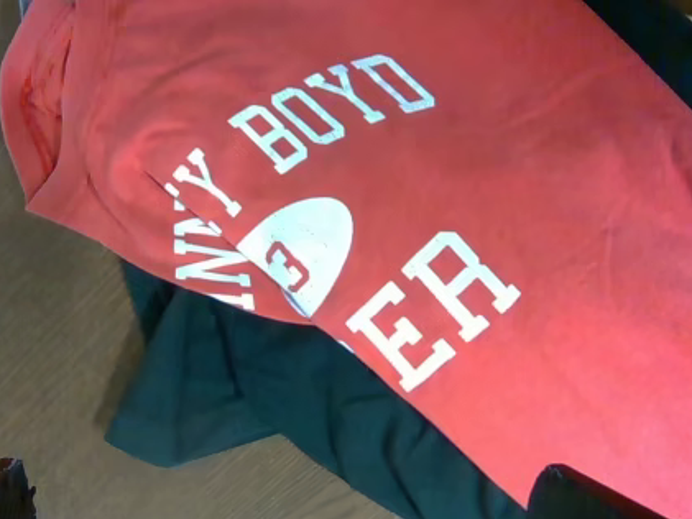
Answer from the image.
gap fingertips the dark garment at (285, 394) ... 0.209 m.
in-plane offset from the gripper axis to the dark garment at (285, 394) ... 0.002 m right, 0.107 m down.
